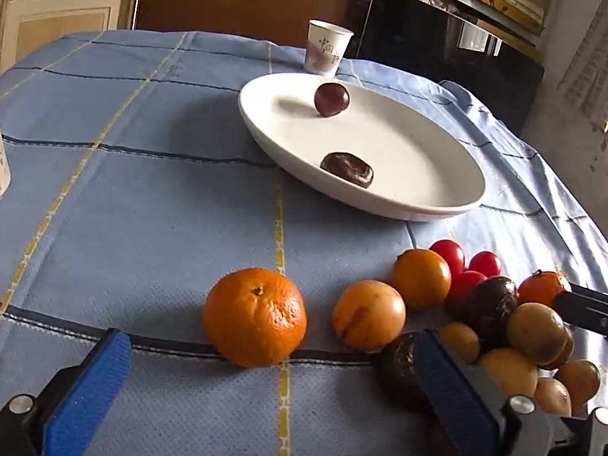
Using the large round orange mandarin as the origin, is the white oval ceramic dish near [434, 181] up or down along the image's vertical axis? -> up
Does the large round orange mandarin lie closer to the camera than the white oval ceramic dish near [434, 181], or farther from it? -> closer
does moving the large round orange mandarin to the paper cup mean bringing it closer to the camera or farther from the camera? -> farther
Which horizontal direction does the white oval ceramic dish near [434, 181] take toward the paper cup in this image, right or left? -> left
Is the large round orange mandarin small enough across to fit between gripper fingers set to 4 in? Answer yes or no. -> Yes
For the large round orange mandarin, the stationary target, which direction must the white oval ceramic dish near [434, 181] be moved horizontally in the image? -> left
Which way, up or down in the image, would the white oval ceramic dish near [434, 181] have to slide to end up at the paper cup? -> up
